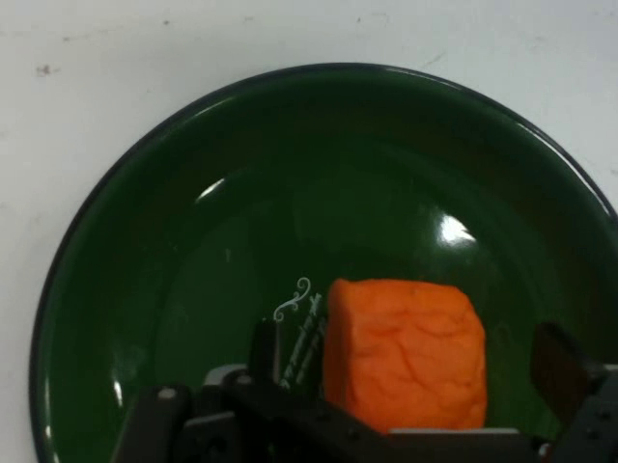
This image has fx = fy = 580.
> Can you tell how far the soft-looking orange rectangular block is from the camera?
roughly 18.0 cm
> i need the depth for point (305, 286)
roughly 23.8 cm
